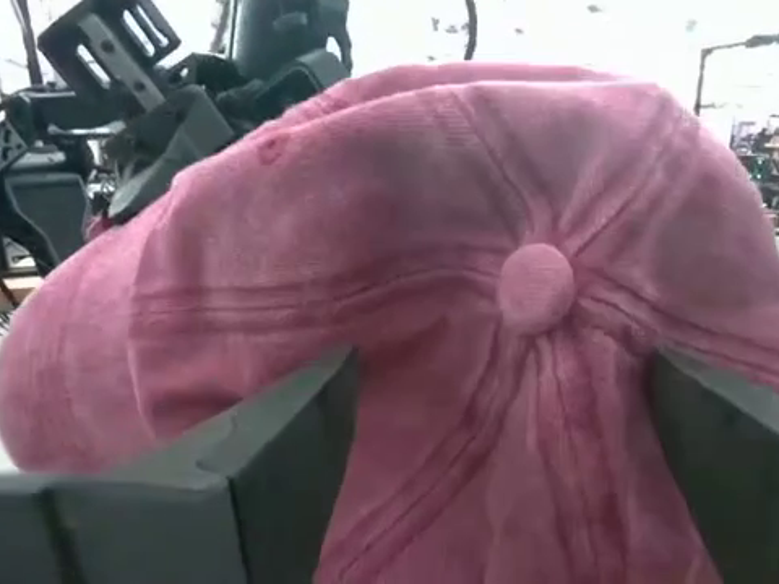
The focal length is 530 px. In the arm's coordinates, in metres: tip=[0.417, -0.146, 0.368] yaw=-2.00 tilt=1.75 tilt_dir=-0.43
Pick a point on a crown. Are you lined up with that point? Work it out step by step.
Crown: at (533, 284)
Where the gripper would land, going straight down: (500, 377)
Error right in the picture: about 0.006 m
Error up in the picture: about -0.003 m
Picture right, in the arm's axes = (cos(yaw), sin(yaw)) = (cos(-2.00), sin(-2.00)) = (-0.416, -0.909)
Picture up, in the arm's axes = (-sin(yaw), cos(yaw)) = (0.909, -0.416)
Move = error right * picture right + error up * picture up = 0.006 * (-0.416, -0.909) + (-0.003) * (0.909, -0.416) = (-0.005, -0.004) m
Target = tip + move = (0.417, -0.146) + (-0.005, -0.004) = (0.412, -0.150) m
Length of the move = sqrt((-0.005)^2 + (-0.004)^2) = 0.006 m
Lined up (within 0.02 m)? 0.006 < 0.02, so yes
